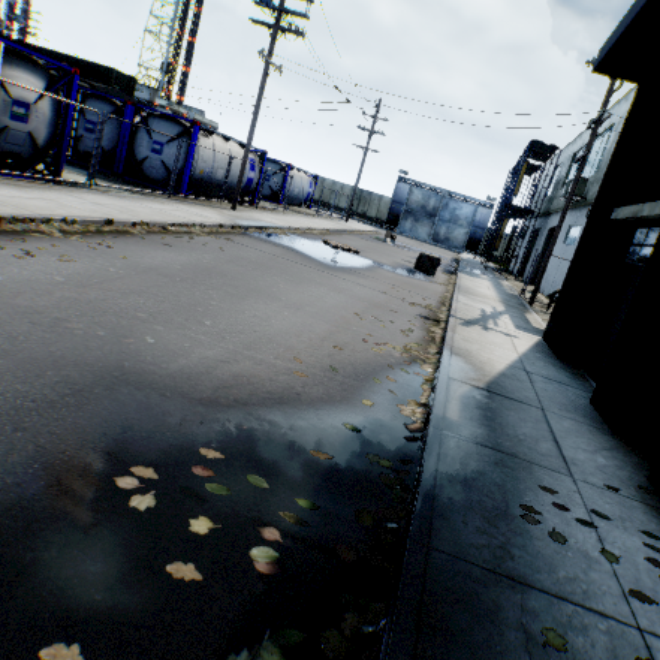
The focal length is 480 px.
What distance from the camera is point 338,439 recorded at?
4521 millimetres

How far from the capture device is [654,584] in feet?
10.5

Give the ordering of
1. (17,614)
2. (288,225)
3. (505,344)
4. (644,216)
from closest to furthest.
1. (17,614)
2. (644,216)
3. (505,344)
4. (288,225)

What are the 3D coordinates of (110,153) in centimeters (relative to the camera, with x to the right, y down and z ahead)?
(-891, -731, 2060)

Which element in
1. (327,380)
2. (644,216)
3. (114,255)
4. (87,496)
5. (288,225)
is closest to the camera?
(87,496)

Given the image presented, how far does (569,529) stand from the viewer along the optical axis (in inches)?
143

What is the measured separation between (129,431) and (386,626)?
2321 mm

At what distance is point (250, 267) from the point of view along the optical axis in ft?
36.6

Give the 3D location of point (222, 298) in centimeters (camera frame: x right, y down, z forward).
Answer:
(-170, -53, 802)

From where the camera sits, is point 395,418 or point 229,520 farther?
point 395,418

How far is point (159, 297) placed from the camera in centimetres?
721

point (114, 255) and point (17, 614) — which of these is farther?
point (114, 255)

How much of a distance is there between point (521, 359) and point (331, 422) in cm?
536

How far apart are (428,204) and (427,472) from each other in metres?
53.8

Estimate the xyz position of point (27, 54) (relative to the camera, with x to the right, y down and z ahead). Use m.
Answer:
(-7.13, -6.61, 12.08)

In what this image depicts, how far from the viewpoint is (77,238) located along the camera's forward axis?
9.15m

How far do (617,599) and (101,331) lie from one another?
5268 mm

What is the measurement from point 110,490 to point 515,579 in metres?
2.58

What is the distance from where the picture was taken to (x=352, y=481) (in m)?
3.92

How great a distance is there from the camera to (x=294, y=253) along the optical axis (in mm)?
15099

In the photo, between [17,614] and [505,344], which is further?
[505,344]

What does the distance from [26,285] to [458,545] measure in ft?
19.1

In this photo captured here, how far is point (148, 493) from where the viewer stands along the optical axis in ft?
10.7
